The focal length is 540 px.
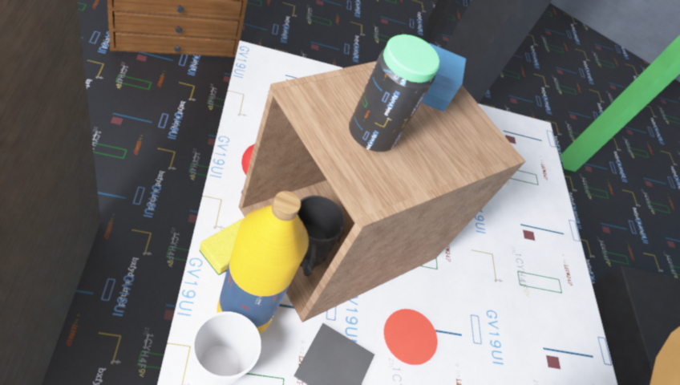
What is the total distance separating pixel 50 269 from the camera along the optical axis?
4.492 ft

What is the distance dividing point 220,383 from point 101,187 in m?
1.40

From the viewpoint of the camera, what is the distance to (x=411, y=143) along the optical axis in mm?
728

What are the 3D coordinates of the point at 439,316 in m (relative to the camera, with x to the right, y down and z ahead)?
(0.174, 0.216, 0.943)

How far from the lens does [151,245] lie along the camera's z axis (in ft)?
6.05

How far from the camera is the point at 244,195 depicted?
909 mm

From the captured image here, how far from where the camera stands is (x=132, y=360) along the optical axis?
162.3 centimetres

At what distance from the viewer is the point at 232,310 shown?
758mm

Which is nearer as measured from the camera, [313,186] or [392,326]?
[392,326]

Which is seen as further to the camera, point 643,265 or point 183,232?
point 643,265

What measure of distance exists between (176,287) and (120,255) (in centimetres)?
21.3

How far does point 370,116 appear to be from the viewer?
65.1cm

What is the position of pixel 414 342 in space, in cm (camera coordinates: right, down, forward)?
(12.4, 24.9, 89.6)

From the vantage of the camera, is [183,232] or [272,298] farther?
[183,232]

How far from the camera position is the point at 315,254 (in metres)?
0.83

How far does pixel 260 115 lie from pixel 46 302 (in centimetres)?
79.8

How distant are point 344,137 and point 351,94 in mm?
83
